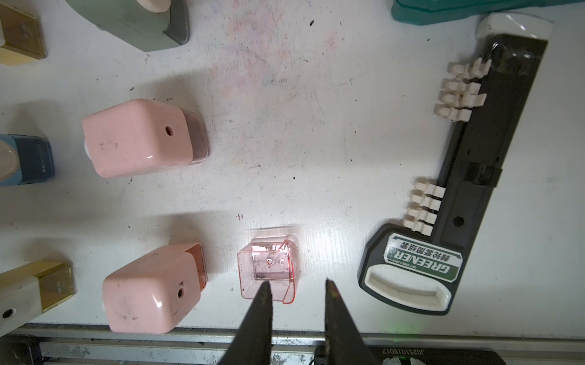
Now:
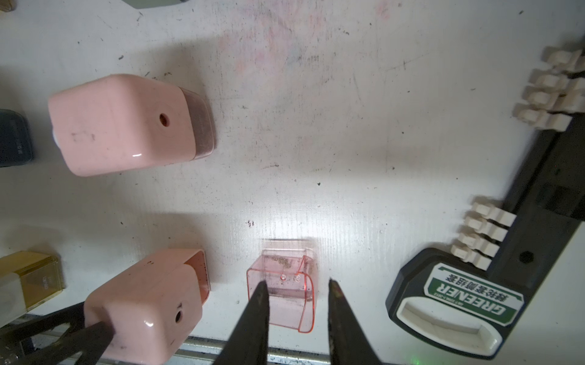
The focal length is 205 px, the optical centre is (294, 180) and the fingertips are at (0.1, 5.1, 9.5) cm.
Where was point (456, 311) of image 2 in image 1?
[411, 274]
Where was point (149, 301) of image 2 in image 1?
[156, 276]
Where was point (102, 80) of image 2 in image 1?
[124, 103]
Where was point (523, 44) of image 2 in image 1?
[433, 61]
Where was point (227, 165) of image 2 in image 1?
[219, 169]
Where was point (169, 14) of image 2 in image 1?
[170, 54]
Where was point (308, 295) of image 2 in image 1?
[292, 275]
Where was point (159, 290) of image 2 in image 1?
[164, 269]
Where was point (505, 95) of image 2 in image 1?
[425, 98]
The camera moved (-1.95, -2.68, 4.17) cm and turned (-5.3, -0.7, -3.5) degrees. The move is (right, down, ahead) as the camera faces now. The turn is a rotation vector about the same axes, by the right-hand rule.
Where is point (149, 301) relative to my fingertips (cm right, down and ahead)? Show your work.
In image 1: (156, 276)
Lens distortion: small
With the camera's turn undone = (156, 276) rotated by (5.3, 0.7, 3.5) degrees = (160, 245)
Parallax in y = 245 - 301 = -56 px
Pixels from centre = 245 - 180 = 65 px
Depth = (focal length * move down - pixels from centre * move ahead) / parallax = (205 * (-2.68) - 65 * 4.17) / (-56) = (-549.4 - 271.05) / (-56) = -820.45 / (-56) = 14.7 cm
Right of the camera ≈ -10.5 cm
Down from the camera ≈ 8.2 cm
Offset = (right, down, depth) - fingertips = (-10.5, 8.2, 14.7) - (0.1, 5.1, 9.5) = (-10.6, 3.1, 5.2) cm
If I closed now, would that point be between the fingertips? no
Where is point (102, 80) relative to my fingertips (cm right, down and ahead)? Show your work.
In image 1: (124, 103)
Lens distortion: small
With the camera's turn undone = (124, 103) rotated by (5.3, 0.7, 3.5) degrees = (127, 71)
Parallax in x = 127 - 102 = 25 px
Pixels from centre = 127 - 294 = -167 px
Depth = (focal length * move right - pixels from centre * move ahead) / parallax = (205 * (-1.95) - (-167) * 4.17) / 25 = (-399.75 - (-696.39)) / 25 = 296.64 / 25 = 11.9 cm
Right of the camera ≈ -11.2 cm
Down from the camera ≈ -5.4 cm
Offset = (right, down, depth) - fingertips = (-11.2, -5.4, 11.9) - (0.1, 5.1, 9.5) = (-11.3, -10.5, 2.4) cm
If I closed now, would that point be between the fingertips? no
